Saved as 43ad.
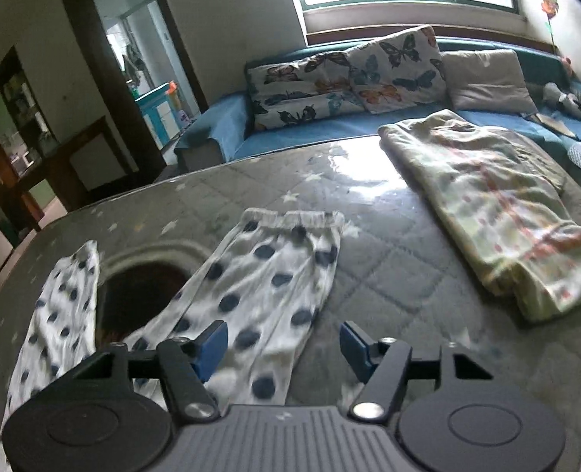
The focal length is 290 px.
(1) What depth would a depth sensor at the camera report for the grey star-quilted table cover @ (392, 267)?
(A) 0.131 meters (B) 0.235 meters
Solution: (B)
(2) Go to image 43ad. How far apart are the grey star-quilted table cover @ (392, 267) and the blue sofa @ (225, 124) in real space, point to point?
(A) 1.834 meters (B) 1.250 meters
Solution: (B)
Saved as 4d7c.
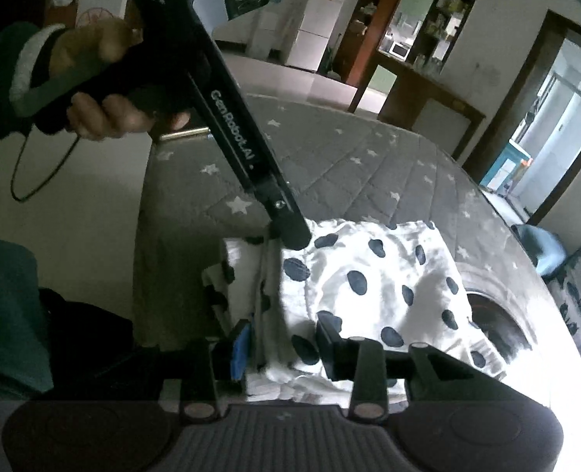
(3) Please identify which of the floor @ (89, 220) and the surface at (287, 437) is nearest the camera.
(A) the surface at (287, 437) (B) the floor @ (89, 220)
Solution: (A)
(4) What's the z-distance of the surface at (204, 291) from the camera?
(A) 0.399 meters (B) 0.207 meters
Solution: (B)
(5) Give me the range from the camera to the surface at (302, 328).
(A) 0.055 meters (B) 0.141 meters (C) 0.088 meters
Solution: (B)
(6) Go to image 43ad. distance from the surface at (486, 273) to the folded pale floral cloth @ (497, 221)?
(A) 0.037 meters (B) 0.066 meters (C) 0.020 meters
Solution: (B)
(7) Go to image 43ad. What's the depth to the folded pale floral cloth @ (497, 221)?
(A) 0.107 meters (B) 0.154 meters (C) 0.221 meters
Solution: (C)
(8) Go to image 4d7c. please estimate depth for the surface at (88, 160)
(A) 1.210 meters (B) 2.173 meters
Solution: (A)
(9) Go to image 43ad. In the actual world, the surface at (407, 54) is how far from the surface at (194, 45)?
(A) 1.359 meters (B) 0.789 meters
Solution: (A)
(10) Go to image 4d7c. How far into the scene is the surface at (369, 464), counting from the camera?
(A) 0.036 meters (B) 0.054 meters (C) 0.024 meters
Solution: (A)
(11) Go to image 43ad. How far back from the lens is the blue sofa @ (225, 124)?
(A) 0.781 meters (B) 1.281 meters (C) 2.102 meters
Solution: (B)
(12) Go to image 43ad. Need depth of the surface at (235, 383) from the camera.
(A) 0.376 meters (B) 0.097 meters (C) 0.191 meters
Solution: (C)
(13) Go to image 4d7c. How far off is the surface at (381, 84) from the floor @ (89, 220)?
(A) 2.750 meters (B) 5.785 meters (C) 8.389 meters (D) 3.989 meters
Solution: (D)
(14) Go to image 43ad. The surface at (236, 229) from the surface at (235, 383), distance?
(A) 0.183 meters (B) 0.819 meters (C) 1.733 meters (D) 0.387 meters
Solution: (A)
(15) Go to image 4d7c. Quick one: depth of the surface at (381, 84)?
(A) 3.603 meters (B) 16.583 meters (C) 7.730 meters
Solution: (A)
